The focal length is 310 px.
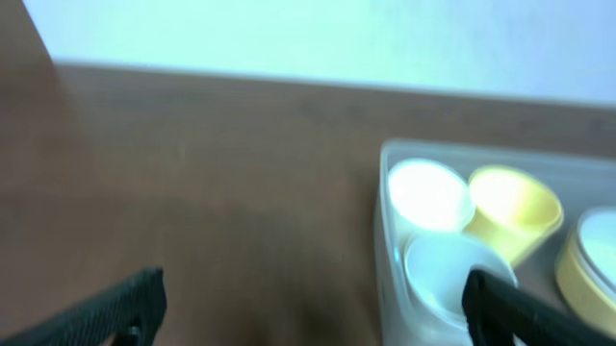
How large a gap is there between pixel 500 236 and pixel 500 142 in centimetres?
28.2

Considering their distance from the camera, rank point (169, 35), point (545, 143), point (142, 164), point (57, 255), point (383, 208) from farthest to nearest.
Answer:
point (169, 35) > point (545, 143) > point (142, 164) > point (57, 255) > point (383, 208)

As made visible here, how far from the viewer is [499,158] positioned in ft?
1.01

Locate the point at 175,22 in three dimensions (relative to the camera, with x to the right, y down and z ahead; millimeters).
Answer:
(-240, -269, 553)

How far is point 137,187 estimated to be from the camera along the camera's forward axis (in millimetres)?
374

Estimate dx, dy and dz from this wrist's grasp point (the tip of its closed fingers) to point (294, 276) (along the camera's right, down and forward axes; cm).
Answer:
(-1.4, 6.5, 20.4)

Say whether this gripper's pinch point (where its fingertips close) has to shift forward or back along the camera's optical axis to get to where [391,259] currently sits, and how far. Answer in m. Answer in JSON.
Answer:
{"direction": "forward", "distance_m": 0.115}

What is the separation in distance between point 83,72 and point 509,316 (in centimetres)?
73.7

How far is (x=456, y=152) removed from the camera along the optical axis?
0.31m

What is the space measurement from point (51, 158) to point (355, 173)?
0.40 meters

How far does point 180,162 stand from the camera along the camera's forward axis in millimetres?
413

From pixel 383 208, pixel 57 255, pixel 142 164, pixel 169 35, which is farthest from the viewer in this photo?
pixel 169 35

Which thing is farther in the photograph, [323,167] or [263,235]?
[323,167]

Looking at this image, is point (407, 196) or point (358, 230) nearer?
point (407, 196)

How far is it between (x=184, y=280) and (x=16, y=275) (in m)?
0.15

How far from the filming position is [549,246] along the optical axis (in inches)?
13.32

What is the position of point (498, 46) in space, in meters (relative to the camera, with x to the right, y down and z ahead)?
(0.332, -0.224, 0.547)

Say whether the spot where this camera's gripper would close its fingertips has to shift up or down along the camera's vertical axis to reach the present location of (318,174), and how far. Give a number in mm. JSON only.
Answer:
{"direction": "up", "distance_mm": 32}

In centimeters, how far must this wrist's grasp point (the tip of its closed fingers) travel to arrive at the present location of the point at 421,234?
17.5

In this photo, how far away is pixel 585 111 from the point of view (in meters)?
0.58

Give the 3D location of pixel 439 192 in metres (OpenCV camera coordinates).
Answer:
(0.120, 0.018, 0.288)

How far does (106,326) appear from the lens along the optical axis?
2.82 inches

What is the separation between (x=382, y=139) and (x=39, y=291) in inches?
17.10

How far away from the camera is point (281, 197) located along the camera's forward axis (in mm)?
376

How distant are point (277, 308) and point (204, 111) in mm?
352

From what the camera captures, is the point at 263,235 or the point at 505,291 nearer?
the point at 505,291

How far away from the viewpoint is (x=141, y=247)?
31.3 centimetres
